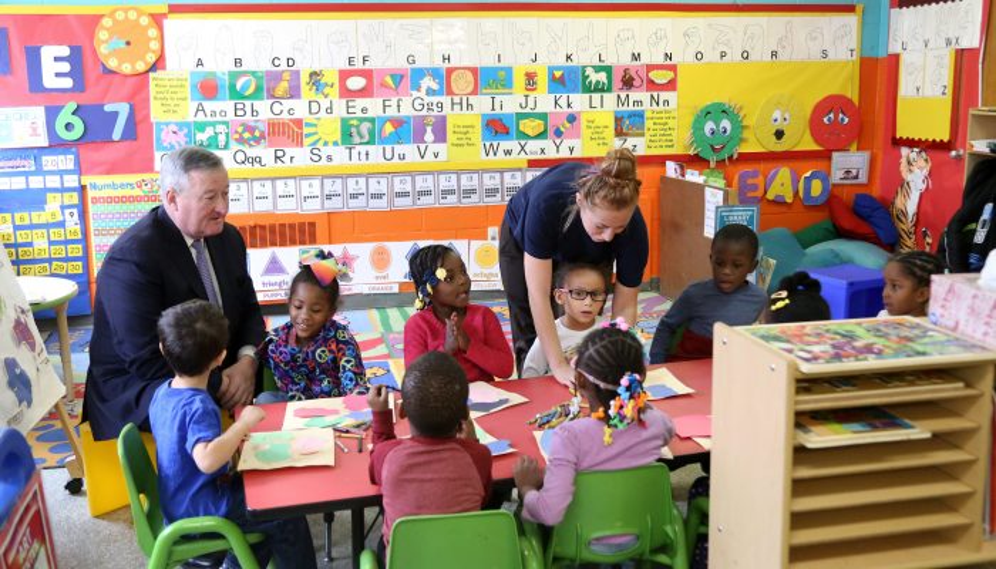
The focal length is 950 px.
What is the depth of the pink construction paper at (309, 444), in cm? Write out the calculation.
Endpoints: (293, 445), (326, 445)
Physical span: about 8.0 cm
Span in pixels = 326 - 293 = 33 px
Distance = focal length * physical span / span in pixels = 950 * 8.0 / 33 = 230.3 cm
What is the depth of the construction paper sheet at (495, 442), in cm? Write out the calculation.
Endpoints: (474, 430), (515, 450)
Physical span: about 11.2 cm
Span in pixels = sqrt((515 - 474)^2 + (450 - 430)^2) = 46 px
Distance = focal length * physical span / span in pixels = 950 * 11.2 / 46 = 231.3 cm
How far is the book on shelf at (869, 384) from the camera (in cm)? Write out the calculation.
Endpoints: (795, 392), (963, 380)
Physical span: about 33.6 cm
Span in pixels = sqrt((963 - 795)^2 + (392 - 380)^2) = 168 px
Distance = focal length * physical span / span in pixels = 950 * 33.6 / 168 = 190.0 cm
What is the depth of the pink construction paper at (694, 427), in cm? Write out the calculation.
Endpoints: (674, 427), (711, 425)
Physical span: about 9.4 cm
Span in pixels = sqrt((711 - 674)^2 + (427 - 425)^2) = 37 px
Distance = focal length * physical span / span in pixels = 950 * 9.4 / 37 = 241.4 cm
